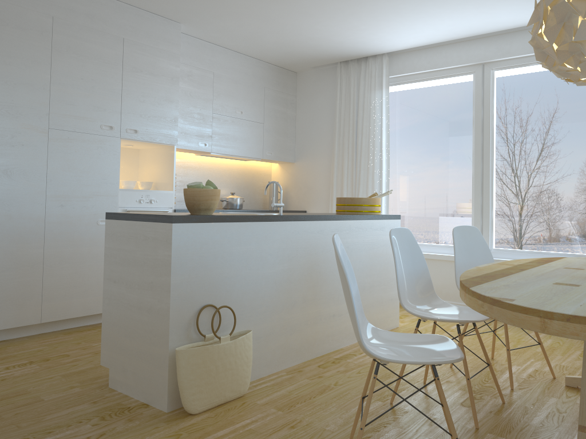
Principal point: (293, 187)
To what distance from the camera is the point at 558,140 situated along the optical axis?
4.60 m

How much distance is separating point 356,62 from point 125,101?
108 inches

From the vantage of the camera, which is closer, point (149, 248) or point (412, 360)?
point (412, 360)

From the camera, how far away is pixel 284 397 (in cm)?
266

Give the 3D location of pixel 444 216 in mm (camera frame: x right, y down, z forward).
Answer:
(1569, 305, 5250)

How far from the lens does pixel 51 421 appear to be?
231 cm

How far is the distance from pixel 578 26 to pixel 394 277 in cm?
255

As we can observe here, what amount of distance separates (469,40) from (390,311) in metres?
2.81

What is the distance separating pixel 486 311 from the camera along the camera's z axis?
1662 millimetres

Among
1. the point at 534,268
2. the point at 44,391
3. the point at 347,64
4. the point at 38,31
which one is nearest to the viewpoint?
the point at 534,268

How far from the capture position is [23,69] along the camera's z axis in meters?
3.66

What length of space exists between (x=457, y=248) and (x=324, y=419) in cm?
148

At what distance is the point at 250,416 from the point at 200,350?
0.40 m

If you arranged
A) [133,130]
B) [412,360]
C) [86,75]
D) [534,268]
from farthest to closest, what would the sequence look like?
[133,130] > [86,75] > [534,268] > [412,360]

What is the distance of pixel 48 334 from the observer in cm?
382

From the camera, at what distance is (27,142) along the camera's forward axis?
368 cm

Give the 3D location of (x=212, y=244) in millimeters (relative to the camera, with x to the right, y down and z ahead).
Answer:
(-426, 302, 2666)

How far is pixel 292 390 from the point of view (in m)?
2.76

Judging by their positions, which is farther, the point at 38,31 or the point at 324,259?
the point at 38,31

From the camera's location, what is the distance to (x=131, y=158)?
197 inches

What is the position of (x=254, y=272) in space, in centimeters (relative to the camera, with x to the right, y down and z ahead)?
(-22, 49, 292)

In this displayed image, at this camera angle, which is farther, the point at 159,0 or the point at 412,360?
the point at 159,0

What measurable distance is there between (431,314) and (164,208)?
277cm
